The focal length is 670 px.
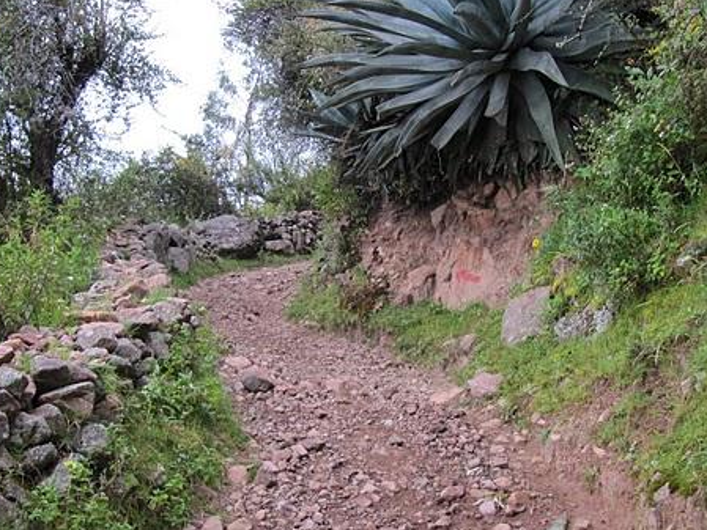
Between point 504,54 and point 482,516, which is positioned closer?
point 482,516

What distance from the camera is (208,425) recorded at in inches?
128

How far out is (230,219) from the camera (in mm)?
10569

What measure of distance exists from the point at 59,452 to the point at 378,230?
3.76m

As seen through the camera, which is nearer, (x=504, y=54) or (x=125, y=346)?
(x=125, y=346)

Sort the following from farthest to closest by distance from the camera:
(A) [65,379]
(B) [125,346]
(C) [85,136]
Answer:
(C) [85,136] → (B) [125,346] → (A) [65,379]

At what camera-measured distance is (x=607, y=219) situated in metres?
3.12

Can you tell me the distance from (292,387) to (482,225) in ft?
6.09

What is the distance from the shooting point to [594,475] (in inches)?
103

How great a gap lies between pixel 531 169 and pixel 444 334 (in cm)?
126

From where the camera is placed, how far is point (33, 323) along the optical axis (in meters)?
3.61

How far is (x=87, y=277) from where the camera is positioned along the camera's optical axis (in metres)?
5.07

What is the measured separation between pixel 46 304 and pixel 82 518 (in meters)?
1.81

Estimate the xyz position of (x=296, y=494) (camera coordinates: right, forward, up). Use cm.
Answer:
(-24, 284, -97)

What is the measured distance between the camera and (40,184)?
708 cm

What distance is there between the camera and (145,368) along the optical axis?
129 inches

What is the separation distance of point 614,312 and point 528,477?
0.92 meters

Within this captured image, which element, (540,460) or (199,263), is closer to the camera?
(540,460)

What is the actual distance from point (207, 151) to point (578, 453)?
480 inches

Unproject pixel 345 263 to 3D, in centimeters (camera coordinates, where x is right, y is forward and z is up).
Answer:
(-7, 605, 2)

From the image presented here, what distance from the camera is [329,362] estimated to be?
4655 millimetres

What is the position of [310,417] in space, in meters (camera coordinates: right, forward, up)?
(-0.22, 3.55, -0.81)

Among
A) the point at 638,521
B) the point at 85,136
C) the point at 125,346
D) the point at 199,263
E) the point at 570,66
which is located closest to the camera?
the point at 638,521
